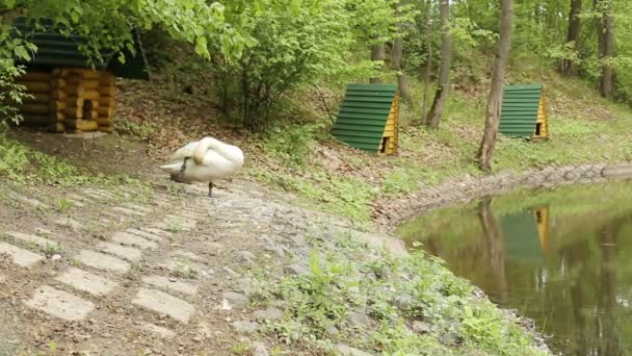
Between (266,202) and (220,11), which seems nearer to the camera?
(220,11)

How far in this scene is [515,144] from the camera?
835 inches

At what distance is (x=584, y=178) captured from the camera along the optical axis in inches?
810

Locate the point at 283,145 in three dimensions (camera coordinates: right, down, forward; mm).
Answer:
(-648, -648, 14547)

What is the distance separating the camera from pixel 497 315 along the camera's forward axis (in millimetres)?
6797

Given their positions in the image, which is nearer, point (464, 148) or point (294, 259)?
point (294, 259)

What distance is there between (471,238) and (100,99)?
281 inches

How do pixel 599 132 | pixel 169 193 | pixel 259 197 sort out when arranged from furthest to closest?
1. pixel 599 132
2. pixel 259 197
3. pixel 169 193

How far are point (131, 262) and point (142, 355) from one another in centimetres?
161

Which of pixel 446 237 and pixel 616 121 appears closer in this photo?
pixel 446 237

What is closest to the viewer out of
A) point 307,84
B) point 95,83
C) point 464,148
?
point 95,83

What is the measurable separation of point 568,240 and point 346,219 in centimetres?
391

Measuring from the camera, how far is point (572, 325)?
7.64 metres

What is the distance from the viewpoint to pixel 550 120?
2552cm

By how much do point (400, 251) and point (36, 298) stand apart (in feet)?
20.1

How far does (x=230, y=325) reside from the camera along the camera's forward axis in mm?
4465

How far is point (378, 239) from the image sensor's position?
10.1 m

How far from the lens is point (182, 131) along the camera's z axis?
14258 millimetres

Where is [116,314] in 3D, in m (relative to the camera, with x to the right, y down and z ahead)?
(-1.15, 0.79, 4.24)

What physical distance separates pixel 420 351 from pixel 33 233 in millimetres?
2994

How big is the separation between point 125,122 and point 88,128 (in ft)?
3.25

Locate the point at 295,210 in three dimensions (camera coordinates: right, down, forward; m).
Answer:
(-0.27, 0.43, 9.71)

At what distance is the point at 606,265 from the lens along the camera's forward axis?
1030 cm
